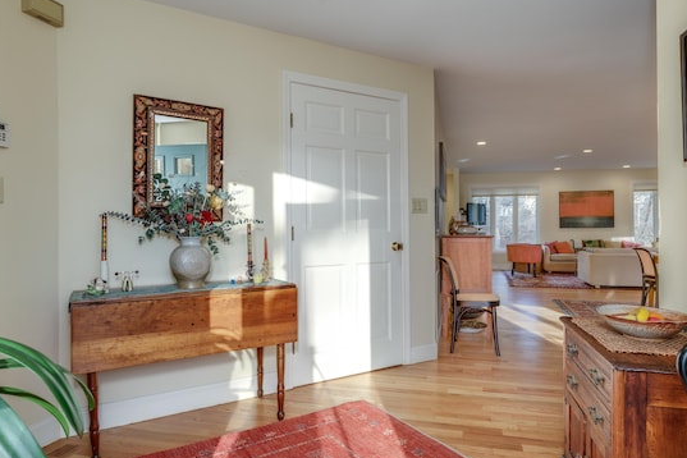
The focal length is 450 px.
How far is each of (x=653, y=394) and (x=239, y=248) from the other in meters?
2.28

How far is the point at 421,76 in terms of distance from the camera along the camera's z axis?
3657mm

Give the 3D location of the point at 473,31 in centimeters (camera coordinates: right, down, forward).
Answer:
(86, -130, 293)

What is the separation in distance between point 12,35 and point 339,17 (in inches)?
66.3

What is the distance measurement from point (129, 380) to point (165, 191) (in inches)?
42.1

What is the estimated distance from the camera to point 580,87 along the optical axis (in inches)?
163

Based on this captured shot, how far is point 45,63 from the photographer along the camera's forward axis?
2340mm

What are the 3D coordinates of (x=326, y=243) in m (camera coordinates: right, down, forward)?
(-0.12, 0.10, 3.23)

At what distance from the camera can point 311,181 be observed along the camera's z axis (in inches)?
124

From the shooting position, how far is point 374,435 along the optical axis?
228 centimetres

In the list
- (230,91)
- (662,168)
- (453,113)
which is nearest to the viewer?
(662,168)

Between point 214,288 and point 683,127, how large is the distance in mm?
2185

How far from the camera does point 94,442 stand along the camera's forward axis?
209 cm

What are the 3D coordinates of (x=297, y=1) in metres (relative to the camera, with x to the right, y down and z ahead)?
(-0.26, -1.30, 2.60)

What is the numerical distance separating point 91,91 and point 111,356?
55.2 inches

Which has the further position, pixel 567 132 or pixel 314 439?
pixel 567 132

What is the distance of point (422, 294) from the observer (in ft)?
12.1

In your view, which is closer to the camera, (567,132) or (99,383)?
(99,383)

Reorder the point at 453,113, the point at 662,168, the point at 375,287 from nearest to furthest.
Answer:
the point at 662,168 → the point at 375,287 → the point at 453,113

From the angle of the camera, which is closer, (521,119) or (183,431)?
(183,431)

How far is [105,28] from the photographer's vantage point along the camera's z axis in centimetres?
251

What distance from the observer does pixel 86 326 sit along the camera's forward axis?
2094mm

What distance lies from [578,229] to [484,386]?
923cm
